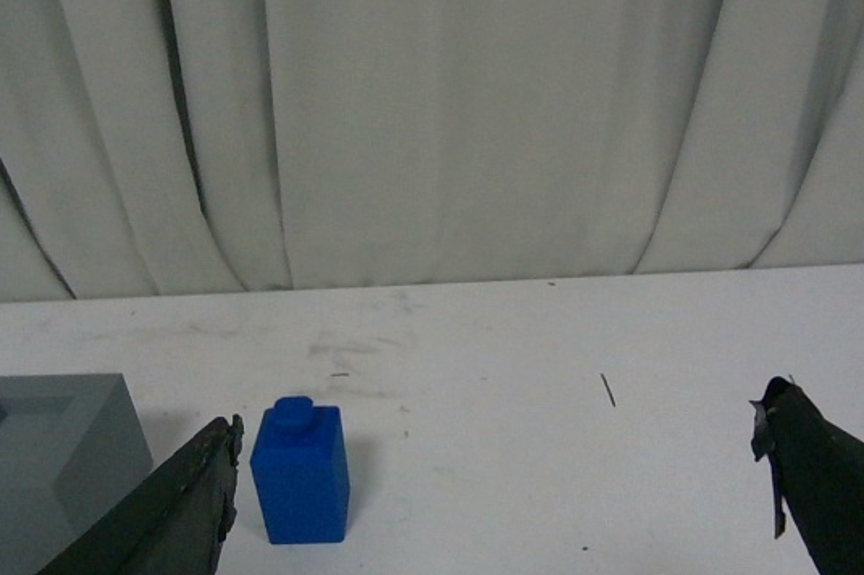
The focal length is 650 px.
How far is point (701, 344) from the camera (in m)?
0.54
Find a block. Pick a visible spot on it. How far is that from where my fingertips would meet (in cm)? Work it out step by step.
Where the fingertips would meet: at (471, 422), depth ≈ 10.0 cm
Block: at (299, 462), depth ≈ 34.5 cm
Ahead = object depth - fingertip depth = 34.5 - 10.0 = 24.5 cm
Right of the fingertips ≈ -7.3 cm
Down from the fingertips ≈ 7.7 cm
Distance = sqrt(ahead^2 + right^2 + down^2) = sqrt(24.5^2 + (-7.3)^2 + 7.7^2) = 26.7 cm
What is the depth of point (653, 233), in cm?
60.0
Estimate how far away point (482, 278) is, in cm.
62.7
